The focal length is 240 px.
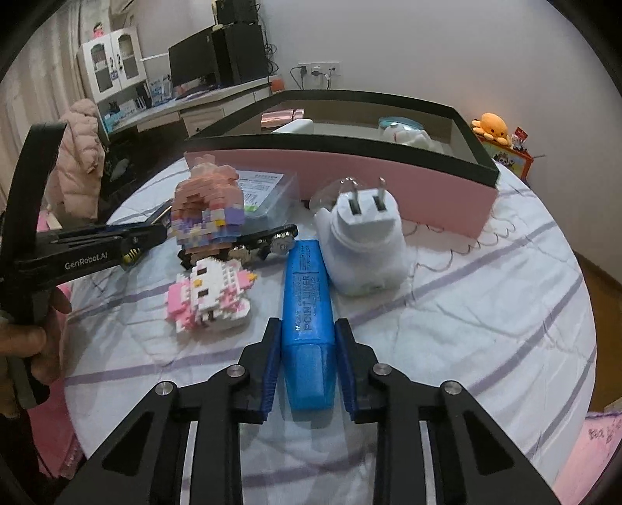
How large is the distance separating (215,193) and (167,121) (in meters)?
1.389

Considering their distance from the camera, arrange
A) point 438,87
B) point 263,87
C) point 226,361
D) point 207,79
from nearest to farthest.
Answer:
1. point 226,361
2. point 438,87
3. point 263,87
4. point 207,79

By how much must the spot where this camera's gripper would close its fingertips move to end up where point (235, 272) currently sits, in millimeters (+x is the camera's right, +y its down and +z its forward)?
(-42, -33, 5)

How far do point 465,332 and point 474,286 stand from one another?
0.117 feet

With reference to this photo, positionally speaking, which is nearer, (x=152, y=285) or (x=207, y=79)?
(x=152, y=285)

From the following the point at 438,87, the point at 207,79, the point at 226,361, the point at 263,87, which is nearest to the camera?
the point at 226,361

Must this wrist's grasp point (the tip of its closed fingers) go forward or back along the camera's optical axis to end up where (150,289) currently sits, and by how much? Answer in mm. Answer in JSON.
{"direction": "forward", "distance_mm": 21}

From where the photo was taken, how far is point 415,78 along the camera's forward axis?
0.835 m

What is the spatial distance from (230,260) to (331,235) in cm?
6.4

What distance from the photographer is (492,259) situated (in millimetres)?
141

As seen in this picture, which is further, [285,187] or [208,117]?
[208,117]

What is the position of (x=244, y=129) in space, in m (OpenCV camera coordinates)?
(-0.083, -0.184, 0.275)

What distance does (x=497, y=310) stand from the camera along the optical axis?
0.376 ft

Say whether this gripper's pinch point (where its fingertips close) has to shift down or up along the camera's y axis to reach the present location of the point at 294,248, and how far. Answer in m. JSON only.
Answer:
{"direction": "up", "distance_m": 0.048}

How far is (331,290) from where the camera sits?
0.462 ft

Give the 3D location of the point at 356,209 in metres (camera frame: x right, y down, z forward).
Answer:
(0.024, -0.027, 0.109)

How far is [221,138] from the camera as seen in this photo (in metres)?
0.182

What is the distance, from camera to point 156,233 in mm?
172

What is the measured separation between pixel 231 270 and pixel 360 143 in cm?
11.8

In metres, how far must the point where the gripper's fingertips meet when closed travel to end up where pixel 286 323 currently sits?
0.023

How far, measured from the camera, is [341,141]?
0.150 metres

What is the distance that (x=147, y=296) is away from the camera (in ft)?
0.481

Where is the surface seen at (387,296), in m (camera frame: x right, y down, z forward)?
(0.047, 0.017, 0.134)

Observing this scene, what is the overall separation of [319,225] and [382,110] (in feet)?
0.940

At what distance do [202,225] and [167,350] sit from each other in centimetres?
7.8

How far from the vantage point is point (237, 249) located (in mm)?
143

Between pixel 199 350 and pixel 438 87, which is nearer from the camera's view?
pixel 199 350
